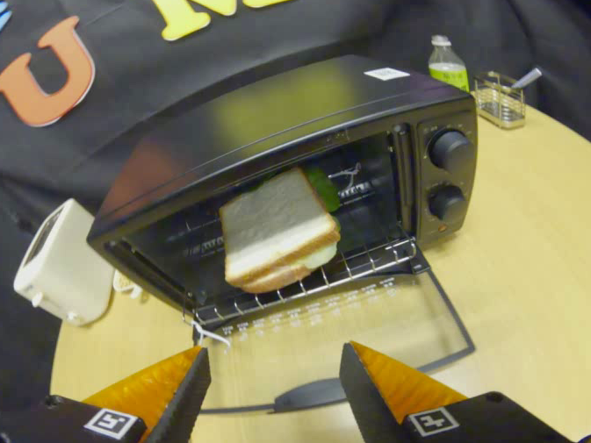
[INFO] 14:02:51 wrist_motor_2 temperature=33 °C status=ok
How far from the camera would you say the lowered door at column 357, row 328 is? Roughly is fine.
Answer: 27cm.
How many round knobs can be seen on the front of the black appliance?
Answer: Two
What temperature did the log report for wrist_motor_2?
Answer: The log reported 33 °C for wrist_motor_2.
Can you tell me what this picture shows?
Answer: A gripper with black and orange fingers faces an open black toaster oven with a sandwich inside, on a light wooden table with a white toaster, a bottle and a small wire basket nearby.
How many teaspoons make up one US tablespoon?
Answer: Three teaspoons
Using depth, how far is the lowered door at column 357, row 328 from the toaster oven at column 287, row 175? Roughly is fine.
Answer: 20cm.
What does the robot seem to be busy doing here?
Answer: Putting food in or taking it out
